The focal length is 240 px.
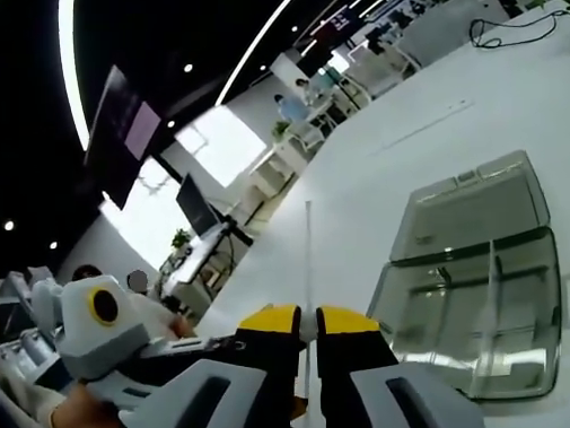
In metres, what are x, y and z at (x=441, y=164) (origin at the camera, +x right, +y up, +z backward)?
(0.243, 0.075, -0.309)

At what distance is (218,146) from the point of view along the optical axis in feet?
16.902

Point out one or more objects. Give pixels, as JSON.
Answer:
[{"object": "seated divider", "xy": [491, 297]}, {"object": "thin clear divider", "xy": [308, 251]}]

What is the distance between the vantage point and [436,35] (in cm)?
66.4

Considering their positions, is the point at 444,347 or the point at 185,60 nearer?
the point at 444,347

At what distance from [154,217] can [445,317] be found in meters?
4.861

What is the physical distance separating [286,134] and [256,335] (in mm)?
3949

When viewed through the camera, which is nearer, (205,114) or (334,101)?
(334,101)

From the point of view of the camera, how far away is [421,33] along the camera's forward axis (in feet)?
2.305

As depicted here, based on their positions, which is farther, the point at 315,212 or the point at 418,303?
the point at 315,212

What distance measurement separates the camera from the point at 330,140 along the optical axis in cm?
109.2

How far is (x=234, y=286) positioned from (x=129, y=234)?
4365 millimetres

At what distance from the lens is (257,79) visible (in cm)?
539.6

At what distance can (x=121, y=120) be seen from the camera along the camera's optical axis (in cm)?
72.6

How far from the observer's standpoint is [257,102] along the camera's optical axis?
5415 mm

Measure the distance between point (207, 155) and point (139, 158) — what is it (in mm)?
4517

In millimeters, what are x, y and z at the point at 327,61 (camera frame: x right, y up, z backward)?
(617, 2357, -3114)

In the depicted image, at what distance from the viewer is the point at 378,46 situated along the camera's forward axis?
161.6cm
